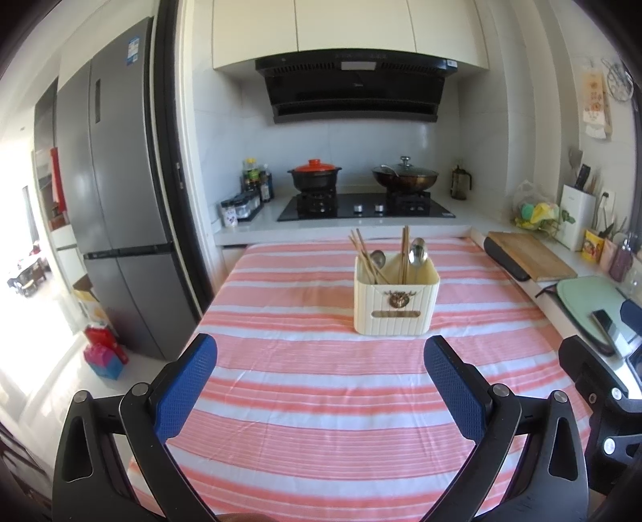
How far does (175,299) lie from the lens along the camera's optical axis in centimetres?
101.6

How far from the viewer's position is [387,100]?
101.4 cm

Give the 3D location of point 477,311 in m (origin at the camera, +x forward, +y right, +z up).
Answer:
(0.498, 0.377, -0.109)

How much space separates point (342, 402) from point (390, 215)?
0.782 m

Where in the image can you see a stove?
[365, 207]

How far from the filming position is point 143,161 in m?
0.717

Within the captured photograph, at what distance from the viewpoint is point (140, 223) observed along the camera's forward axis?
0.845 metres

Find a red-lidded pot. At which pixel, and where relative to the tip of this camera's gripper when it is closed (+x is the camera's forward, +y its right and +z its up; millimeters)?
(315, 177), offset (899, -15, 419)

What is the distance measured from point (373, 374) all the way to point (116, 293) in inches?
55.74

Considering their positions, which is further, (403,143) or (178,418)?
(403,143)

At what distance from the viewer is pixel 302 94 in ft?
3.273

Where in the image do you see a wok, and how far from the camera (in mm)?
(405,177), 942 mm

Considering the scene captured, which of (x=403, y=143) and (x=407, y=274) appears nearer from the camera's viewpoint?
(x=407, y=274)

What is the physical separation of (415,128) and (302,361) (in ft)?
4.369

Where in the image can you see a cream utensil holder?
(395, 301)

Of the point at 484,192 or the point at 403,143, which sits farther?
the point at 403,143

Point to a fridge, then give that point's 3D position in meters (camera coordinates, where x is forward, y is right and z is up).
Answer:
(112, 209), at (0.820, -0.942, 0.258)

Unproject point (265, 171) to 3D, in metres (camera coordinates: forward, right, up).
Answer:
(1.263, -0.290, 0.513)

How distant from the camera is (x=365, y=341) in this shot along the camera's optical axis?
470mm

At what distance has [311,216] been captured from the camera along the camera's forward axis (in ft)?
3.303

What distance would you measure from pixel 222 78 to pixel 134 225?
78.2 centimetres

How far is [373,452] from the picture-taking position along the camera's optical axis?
0.270 meters

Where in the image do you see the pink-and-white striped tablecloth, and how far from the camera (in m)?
(321, 402), 0.357 m
